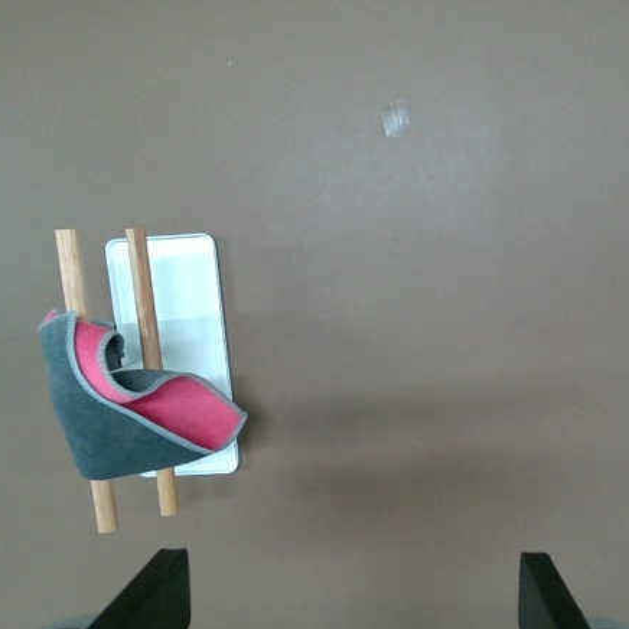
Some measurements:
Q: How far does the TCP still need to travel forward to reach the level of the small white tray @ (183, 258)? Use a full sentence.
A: The gripper's remaining advance to be level with the small white tray @ (183, 258) is 15.2 in.
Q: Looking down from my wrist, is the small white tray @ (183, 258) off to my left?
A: Yes
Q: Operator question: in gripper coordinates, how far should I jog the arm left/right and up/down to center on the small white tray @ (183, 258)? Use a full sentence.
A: The sideways and vertical offset from the gripper's axis to the small white tray @ (183, 258) is 7.6 in to the left and 4.6 in up.
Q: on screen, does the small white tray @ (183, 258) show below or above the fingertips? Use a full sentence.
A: The small white tray @ (183, 258) appears above the fingertips in the camera image.
